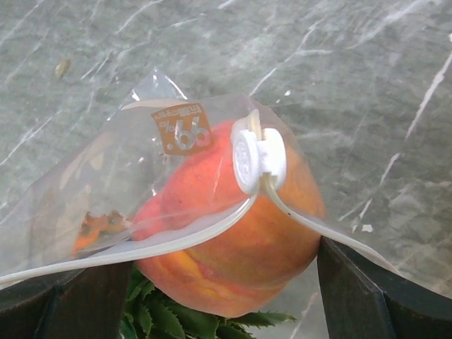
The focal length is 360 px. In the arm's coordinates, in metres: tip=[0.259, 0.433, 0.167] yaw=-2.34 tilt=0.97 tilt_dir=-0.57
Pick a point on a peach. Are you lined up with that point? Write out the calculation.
Peach: pixel (223, 277)
Spot straight below the gripper: (227, 242)
Gap right in the picture: about 0.005 m
Gap up in the picture: about -0.012 m
Picture right, in the arm's axes = (cos(yaw), sin(yaw)) = (cos(-2.34), sin(-2.34)) = (-0.696, -0.718)
Picture up, in the arm's axes = (-sin(yaw), cos(yaw)) = (0.718, -0.696)
Move = gap right * picture right + gap up * picture up = 0.005 * (-0.696, -0.718) + (-0.012) * (0.718, -0.696) = (-0.012, 0.005) m
New position = tip + move = (0.259, 0.433) + (-0.012, 0.005) = (0.247, 0.438) m
Distance to move = sqrt((-0.012)^2 + 0.005^2) = 0.013 m
Lined up (within 0.02 m)? 0.013 < 0.02, so yes
